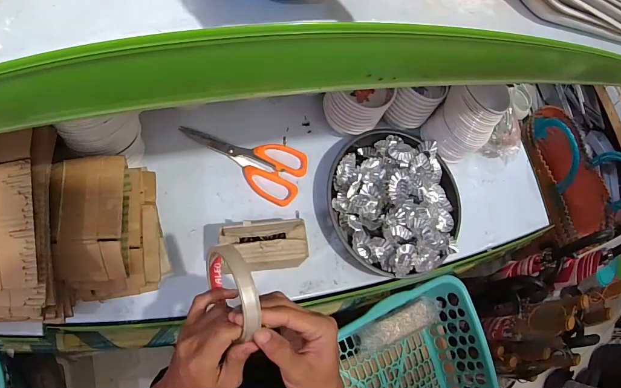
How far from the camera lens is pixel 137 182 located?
394mm

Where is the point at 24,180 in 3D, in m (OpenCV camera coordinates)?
(-0.265, -0.009, 0.273)

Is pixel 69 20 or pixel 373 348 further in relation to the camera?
pixel 373 348

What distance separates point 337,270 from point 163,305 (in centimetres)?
22.9

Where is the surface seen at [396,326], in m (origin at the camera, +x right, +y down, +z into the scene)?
(0.170, 0.241, 0.645)

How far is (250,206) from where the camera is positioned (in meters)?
0.49

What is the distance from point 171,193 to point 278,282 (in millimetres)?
184

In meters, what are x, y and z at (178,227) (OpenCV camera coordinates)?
(-0.168, 0.045, 0.456)

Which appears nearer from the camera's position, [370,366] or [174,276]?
[174,276]

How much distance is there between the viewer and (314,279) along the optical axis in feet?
1.57

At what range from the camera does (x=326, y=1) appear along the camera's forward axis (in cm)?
16.7

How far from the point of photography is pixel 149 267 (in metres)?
0.38

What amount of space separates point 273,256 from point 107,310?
0.714 feet

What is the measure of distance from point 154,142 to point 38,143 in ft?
0.63

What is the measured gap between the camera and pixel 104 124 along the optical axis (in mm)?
352

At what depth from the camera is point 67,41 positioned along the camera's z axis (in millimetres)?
120

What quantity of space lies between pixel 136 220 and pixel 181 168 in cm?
12.6

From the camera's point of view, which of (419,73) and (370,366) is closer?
(419,73)

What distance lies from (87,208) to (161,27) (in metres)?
0.27

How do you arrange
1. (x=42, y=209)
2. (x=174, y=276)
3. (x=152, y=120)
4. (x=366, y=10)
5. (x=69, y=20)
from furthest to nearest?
(x=152, y=120) > (x=174, y=276) > (x=42, y=209) > (x=366, y=10) > (x=69, y=20)

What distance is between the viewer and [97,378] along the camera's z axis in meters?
1.15

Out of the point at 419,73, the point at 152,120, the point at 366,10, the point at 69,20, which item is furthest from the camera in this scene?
the point at 152,120

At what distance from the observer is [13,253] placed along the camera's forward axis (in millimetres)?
254
